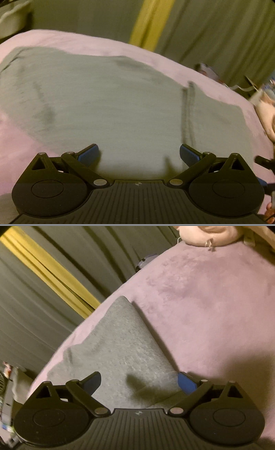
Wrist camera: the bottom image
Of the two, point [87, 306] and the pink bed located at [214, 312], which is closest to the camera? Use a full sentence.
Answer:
Out of point [87, 306] and the pink bed located at [214, 312], closest to the camera is the pink bed located at [214, 312].
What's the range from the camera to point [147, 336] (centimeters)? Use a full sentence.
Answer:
From the viewpoint of this photo, point [147, 336] is 21.6 centimeters away.
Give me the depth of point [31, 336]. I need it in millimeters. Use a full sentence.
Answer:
In camera coordinates, point [31, 336] has a depth of 968 millimeters.
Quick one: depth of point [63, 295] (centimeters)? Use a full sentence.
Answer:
The distance between the lens and point [63, 295] is 90.9 centimeters.
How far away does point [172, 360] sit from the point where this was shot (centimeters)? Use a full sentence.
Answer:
Seen from the camera, point [172, 360] lies at a depth of 19.3 centimeters.
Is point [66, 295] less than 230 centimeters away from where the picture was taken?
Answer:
Yes
